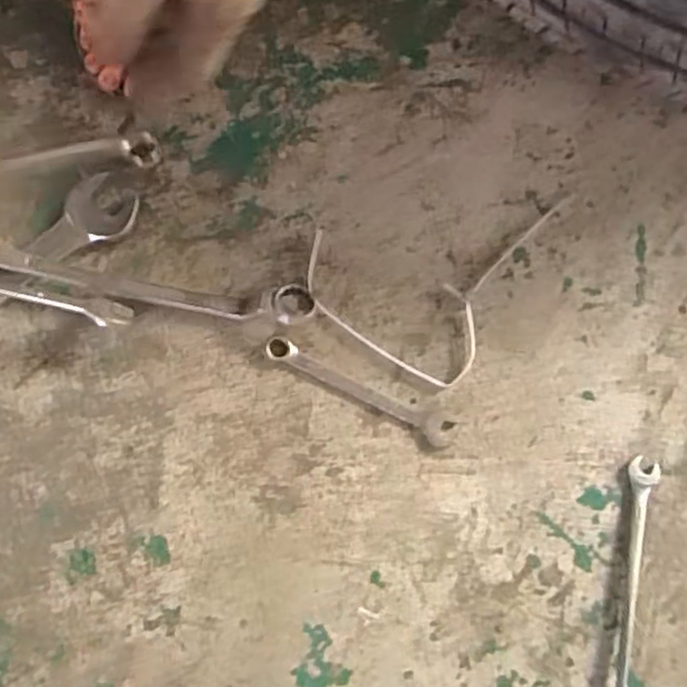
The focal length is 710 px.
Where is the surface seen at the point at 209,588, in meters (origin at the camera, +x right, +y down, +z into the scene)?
(-0.091, 0.166, 0.481)

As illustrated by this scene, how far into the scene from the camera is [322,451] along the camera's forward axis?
1.661 feet

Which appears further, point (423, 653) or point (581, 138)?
point (581, 138)

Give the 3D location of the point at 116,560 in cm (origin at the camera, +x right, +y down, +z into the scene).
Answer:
(-15.5, 14.8, 48.4)

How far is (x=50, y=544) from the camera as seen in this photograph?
0.485 meters

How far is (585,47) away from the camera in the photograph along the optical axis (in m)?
0.528

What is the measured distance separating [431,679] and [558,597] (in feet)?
0.341

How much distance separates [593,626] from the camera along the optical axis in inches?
19.21

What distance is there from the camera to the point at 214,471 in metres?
0.499

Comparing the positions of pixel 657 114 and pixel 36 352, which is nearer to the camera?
pixel 36 352

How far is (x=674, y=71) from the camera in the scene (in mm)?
505

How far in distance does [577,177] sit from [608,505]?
9.92 inches

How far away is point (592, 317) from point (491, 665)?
260 millimetres

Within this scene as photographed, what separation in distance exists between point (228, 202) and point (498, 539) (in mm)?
319

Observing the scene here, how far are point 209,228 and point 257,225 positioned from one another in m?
0.037

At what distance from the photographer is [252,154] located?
556 millimetres

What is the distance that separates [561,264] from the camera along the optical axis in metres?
0.542

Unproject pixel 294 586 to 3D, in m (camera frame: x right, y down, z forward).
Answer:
(-0.034, 0.166, 0.484)

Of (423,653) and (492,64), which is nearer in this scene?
(423,653)

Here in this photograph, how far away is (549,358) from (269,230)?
233 millimetres

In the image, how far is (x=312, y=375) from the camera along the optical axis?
51.7cm
